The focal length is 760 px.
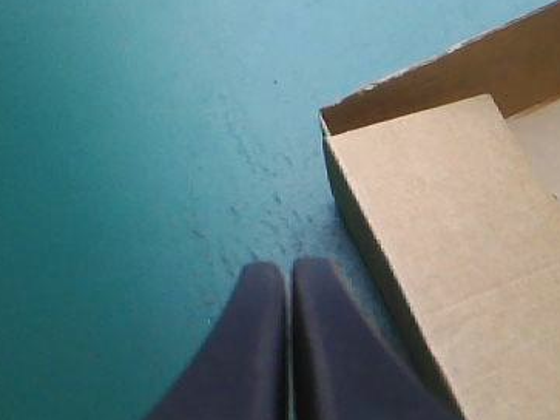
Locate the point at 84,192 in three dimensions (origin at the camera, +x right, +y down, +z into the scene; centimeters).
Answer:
(-11.8, -1.1, 46.2)

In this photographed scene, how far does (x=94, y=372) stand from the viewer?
1.432ft

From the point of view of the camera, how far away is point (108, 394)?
0.43 metres

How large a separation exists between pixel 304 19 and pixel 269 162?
97 millimetres

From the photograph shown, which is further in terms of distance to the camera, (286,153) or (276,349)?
(286,153)

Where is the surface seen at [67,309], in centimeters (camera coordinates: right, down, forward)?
(-12.1, 5.6, 44.6)

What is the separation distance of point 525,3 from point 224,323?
0.42 metres

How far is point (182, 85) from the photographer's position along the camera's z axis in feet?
1.55

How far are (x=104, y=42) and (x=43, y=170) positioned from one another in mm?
91

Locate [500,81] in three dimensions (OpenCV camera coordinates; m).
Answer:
(0.108, -0.063, 0.368)

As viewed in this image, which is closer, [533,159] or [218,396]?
[218,396]

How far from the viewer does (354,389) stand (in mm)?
83

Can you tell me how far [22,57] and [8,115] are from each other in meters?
0.04

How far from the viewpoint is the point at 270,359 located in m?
0.09

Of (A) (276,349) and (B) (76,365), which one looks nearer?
(A) (276,349)

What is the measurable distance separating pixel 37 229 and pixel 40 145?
5.3 cm

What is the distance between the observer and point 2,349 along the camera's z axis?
450mm

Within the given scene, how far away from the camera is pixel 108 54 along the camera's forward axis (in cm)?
48.3

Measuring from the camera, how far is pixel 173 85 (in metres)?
0.47

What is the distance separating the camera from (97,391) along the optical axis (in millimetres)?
434

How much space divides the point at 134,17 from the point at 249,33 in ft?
0.25
